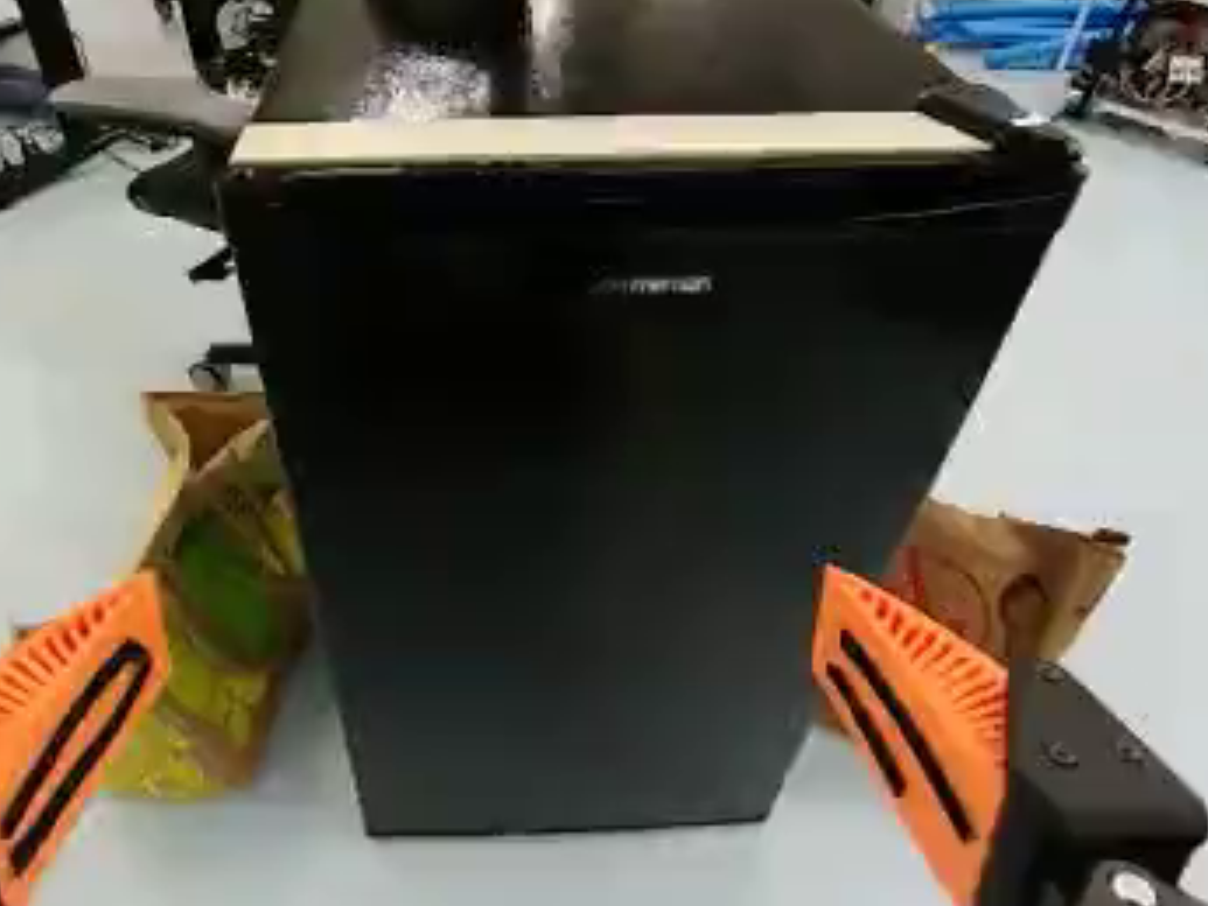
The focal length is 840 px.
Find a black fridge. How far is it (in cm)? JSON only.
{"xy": [639, 271], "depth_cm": 46.9}
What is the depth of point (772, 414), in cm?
54.1
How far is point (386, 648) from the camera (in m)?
0.705
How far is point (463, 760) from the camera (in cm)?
83.4
